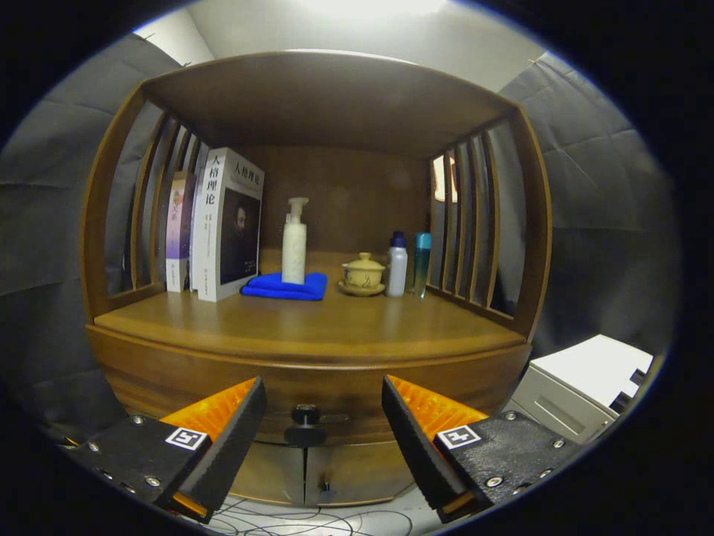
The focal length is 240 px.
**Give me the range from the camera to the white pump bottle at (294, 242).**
The camera is 16.5 inches from the white pump bottle at (294, 242).

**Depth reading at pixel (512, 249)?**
About 37.8 inches.

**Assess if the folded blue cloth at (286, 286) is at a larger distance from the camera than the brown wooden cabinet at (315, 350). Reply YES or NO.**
YES

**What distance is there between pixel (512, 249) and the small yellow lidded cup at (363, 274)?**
Straight line: 35.5 inches.

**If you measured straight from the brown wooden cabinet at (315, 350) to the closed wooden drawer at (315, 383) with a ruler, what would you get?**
About 1.4 inches.

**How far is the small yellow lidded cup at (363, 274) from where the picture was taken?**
Approximately 16.8 inches.

